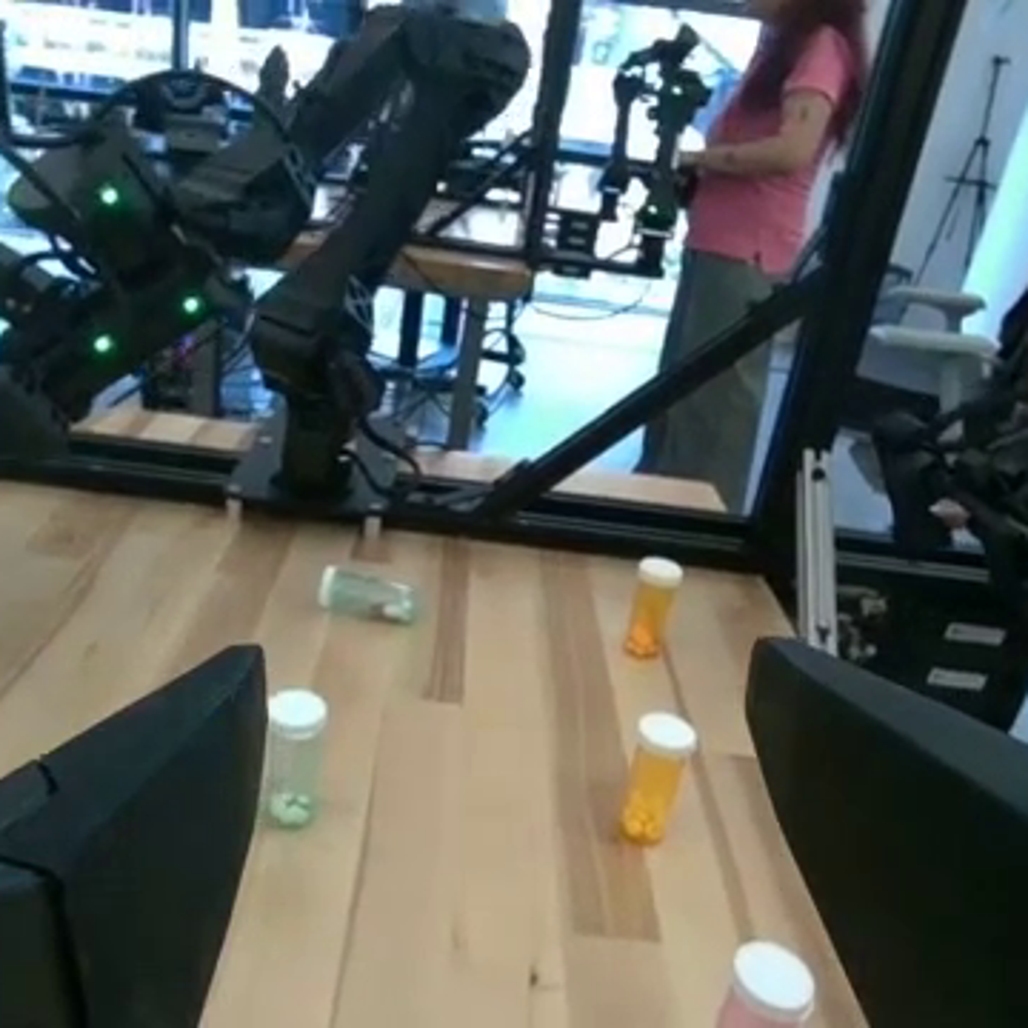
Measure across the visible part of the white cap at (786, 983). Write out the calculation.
Real size ≈ 2.7 cm
Edges: (735, 983), (815, 983)
Apparent size = 815 - 735 = 80 px
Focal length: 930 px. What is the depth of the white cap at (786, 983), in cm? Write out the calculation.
Depth = focal length · real size / apparent size = 930 · 2.7 / 80 = 31.4 cm
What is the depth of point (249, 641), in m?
0.568
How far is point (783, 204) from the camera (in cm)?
181.9
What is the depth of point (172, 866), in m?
0.077
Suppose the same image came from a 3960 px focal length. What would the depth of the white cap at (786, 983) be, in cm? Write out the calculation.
Depth = focal length · real size / apparent size = 3960 · 2.7 / 80 = 133.7 cm
